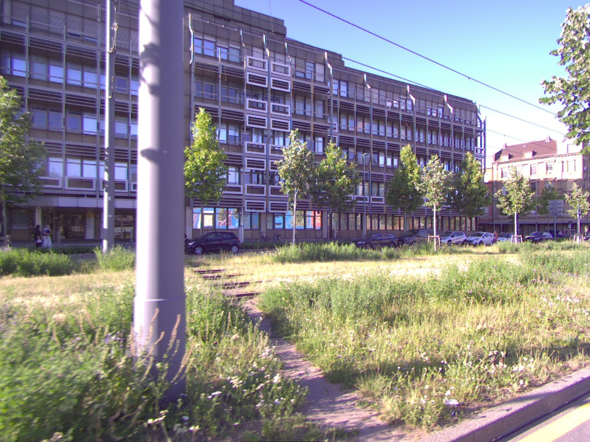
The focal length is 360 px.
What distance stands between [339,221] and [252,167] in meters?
13.5

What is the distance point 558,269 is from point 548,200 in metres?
52.1

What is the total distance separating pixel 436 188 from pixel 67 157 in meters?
30.4

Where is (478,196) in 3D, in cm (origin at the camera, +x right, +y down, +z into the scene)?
(2103, -264, 4141)

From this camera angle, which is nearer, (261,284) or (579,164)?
(261,284)

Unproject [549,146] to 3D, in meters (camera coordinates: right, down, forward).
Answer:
(53.34, -14.96, 75.59)

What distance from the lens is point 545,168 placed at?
7391 cm

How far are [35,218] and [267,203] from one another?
19040 mm

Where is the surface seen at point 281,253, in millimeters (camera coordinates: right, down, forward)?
(-532, 1265, 14586)

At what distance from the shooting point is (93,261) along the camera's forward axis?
12.2 meters

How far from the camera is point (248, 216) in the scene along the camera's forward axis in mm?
36971

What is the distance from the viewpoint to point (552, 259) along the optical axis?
10552 millimetres

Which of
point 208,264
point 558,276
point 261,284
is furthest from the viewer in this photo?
point 208,264

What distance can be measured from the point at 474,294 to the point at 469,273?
4.56 feet

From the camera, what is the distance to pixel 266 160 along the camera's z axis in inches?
1438

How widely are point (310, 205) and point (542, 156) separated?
203 ft

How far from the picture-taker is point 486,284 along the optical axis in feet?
23.4

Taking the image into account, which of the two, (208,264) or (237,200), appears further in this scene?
(237,200)

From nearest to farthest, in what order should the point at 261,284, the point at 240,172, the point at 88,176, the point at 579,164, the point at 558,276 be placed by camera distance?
the point at 261,284, the point at 558,276, the point at 88,176, the point at 240,172, the point at 579,164

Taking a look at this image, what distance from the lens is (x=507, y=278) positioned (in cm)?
810

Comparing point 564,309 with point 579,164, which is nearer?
point 564,309

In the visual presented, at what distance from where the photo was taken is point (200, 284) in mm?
7495

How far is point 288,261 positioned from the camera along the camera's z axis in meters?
12.6
